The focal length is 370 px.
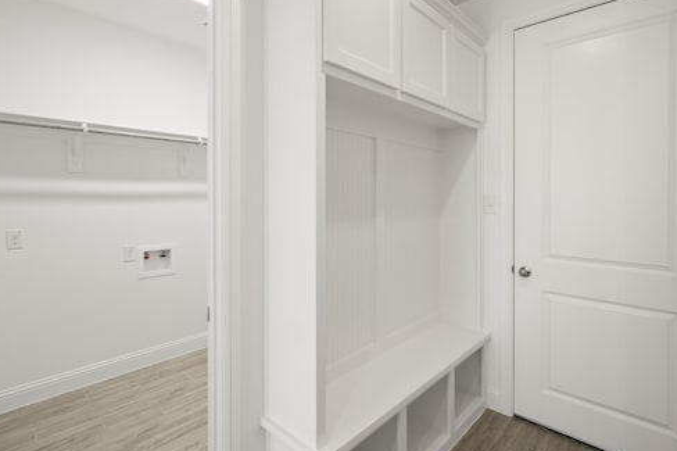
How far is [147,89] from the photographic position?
2962mm

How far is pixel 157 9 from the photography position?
2533 mm

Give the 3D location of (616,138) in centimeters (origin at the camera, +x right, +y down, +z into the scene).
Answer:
(143, -46, 187)

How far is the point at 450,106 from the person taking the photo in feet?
6.27

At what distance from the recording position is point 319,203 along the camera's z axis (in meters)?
1.25

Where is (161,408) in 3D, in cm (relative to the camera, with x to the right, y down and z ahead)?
(-114, 117, 246)

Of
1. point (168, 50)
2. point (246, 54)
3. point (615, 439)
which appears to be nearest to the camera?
point (246, 54)

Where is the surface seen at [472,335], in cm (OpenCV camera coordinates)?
(82, 66, 232)

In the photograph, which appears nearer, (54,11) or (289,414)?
(289,414)

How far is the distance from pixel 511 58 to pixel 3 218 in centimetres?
332

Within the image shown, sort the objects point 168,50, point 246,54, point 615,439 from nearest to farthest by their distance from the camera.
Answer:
point 246,54 → point 615,439 → point 168,50

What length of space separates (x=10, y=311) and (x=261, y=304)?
205 centimetres

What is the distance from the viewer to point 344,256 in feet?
5.91

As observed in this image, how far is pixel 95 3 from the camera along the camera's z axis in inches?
95.9

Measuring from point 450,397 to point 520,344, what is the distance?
2.01 feet

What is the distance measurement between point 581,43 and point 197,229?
3.10 metres

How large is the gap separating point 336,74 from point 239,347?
41.9 inches

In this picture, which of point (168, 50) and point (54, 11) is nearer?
point (54, 11)

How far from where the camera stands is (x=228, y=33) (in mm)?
1313

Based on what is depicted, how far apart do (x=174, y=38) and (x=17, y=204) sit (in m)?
1.72

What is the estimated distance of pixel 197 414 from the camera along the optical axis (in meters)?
2.40

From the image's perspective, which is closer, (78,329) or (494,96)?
(494,96)

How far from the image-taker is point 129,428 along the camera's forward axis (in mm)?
2265
